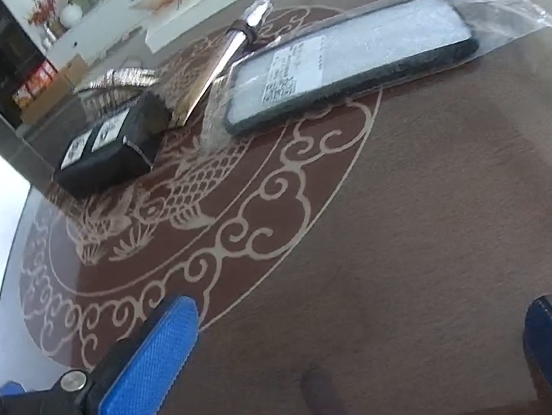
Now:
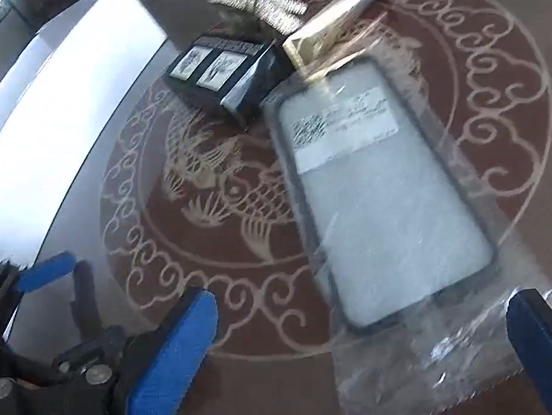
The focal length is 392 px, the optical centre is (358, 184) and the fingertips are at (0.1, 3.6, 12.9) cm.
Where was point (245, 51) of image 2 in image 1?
[124, 108]
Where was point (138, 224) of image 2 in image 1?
[71, 306]
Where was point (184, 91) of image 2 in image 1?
[75, 178]
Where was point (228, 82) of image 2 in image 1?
[122, 129]
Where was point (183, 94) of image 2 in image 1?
[73, 187]
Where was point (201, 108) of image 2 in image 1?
[92, 191]
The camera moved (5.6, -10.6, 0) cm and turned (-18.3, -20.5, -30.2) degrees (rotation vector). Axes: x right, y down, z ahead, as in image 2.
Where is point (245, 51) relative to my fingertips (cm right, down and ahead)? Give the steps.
In image 1: (124, 108)
Lens distortion: too large to triangulate
Estimated depth ≈ 25.1 cm
Right of the camera ≈ -7.8 cm
Down from the camera ≈ -9.2 cm
From the fingertips = (right, down, depth) − fingertips = (-7.8, -9.2, 25.1) − (0.1, 3.6, 12.9) = (-7.9, -12.8, 12.2) cm
Between the fingers? no
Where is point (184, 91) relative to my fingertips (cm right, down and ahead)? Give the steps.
In image 1: (75, 178)
Lens distortion: too large to triangulate
Estimated depth ≈ 26.8 cm
Right of the camera ≈ -13.1 cm
Down from the camera ≈ -7.0 cm
From the fingertips = (right, down, depth) − fingertips = (-13.1, -7.0, 26.8) − (0.1, 3.6, 12.9) = (-13.2, -10.6, 13.9) cm
Between the fingers? no
